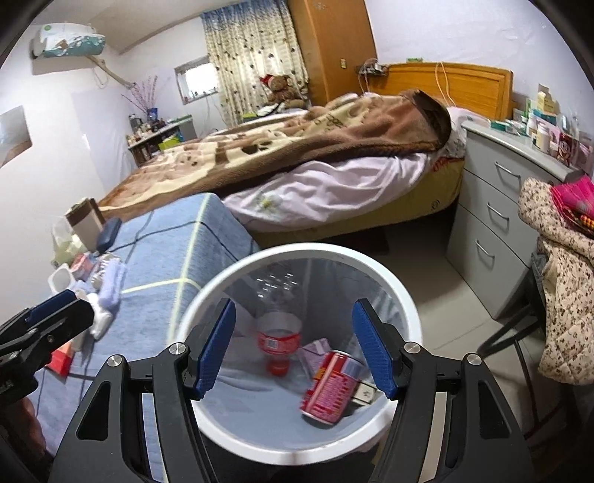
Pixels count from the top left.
What distance separates the bin at (383, 271) from the camera? Use centimeters.
22.4 cm

Which has the lower depth value, the purple carton at (316, 351) or the red can at (330, 386)?
The red can

Give the depth of the bottle at (278, 340) relative to the camera. Use centimeters.
26.7 cm

From the camera, how far is pixel (407, 151)? Use centimeters.
59.1 cm

Tell me how much more distant the table at (160, 256) is than pixel (406, 363). Use centimeters.
27.8 cm

Depth order question: does pixel (323, 304) come after pixel (158, 112) going away from the camera? (Y/N)
N

Does the camera see pixel (216, 108) at a greater distance than pixel (133, 371)? (Y/N)
Y

How far into the scene is pixel (268, 302), counting from the camera? Use centimeters.
29.8 cm

